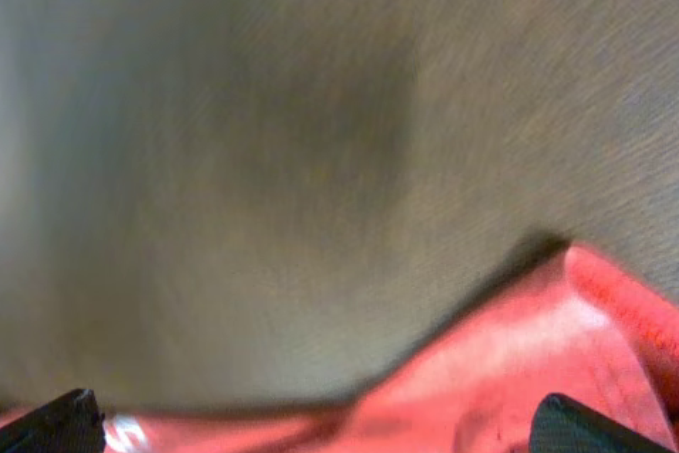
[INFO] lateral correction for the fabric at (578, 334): Right
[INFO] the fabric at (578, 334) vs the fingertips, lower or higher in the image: Higher
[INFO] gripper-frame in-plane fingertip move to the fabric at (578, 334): Right 9.3 centimeters and down 2.6 centimeters
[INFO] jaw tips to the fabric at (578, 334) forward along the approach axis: 6.5 centimeters
